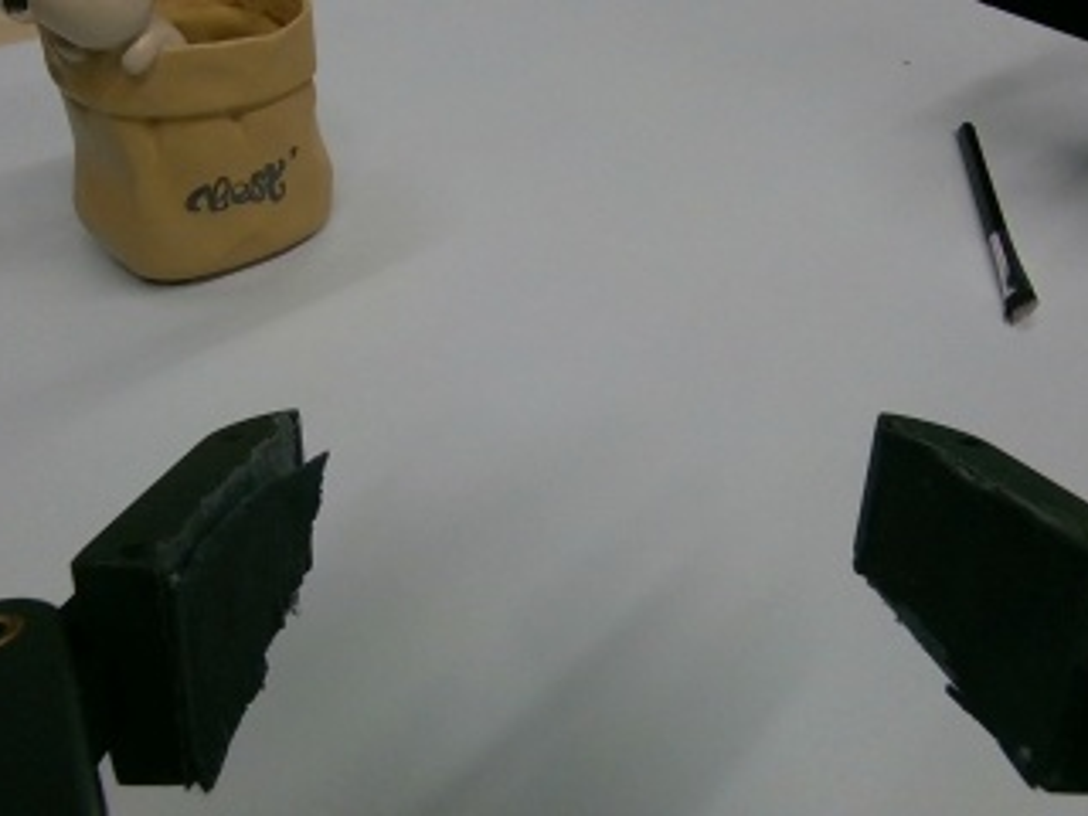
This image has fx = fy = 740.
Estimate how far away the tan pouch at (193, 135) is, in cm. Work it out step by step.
Physical size ≈ 7.2 cm
Edges: (77, 150), (317, 120)
Size in pixels = sqrt((317 - 77)^2 + (150 - 120)^2) = 242 px
Distance = focal length * physical size / size in pixels = 740 * 7.2 / 242 = 22.0 cm
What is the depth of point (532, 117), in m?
0.348
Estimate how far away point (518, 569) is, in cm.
19.5
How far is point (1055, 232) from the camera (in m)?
0.332
